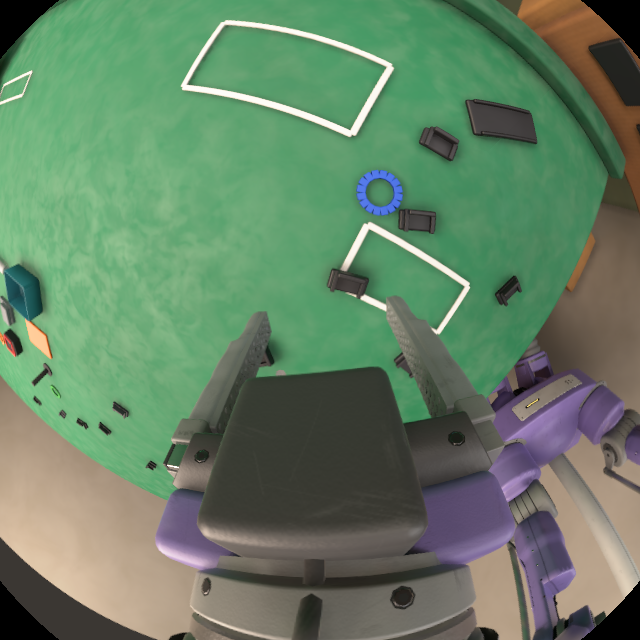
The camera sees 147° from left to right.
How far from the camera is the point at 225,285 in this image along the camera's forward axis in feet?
0.973

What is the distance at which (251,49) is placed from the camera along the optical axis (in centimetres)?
15.7

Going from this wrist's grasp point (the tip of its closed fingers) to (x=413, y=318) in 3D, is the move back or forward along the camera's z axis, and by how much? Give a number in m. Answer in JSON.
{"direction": "back", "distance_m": 0.040}

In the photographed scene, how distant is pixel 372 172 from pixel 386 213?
0.159 feet

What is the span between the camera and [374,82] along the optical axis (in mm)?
182

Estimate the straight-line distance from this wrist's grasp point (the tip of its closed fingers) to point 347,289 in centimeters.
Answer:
12.4

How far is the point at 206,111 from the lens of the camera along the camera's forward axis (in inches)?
7.70

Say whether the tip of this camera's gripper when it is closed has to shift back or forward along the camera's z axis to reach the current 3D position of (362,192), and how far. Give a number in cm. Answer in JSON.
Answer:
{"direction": "forward", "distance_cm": 7.3}

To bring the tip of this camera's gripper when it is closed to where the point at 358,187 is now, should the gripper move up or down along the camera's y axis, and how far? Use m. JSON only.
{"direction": "up", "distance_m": 0.138}

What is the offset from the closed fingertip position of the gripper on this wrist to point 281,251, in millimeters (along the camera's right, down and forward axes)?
(-49, -76, 109)

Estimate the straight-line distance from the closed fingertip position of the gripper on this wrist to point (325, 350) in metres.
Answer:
0.177

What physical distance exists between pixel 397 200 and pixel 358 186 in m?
0.046

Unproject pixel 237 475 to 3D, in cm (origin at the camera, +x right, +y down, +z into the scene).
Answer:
(-1.2, 2.3, 3.0)

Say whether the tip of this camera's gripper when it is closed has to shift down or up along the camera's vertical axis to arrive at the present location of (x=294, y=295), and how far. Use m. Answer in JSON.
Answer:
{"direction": "up", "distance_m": 0.026}

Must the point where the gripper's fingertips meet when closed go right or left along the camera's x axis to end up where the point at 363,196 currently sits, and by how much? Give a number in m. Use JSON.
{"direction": "right", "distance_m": 0.042}

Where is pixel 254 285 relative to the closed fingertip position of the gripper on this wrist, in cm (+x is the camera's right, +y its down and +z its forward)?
(-8.5, -3.9, 12.8)

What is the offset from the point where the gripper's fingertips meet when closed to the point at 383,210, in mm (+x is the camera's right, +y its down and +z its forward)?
(65, -117, 81)

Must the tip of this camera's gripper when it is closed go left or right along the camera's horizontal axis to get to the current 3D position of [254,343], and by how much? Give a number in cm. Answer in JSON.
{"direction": "left", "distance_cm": 4.1}

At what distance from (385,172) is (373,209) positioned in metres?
0.045

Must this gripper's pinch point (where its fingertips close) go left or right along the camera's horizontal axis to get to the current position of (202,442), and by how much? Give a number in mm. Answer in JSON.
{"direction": "left", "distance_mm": 39}
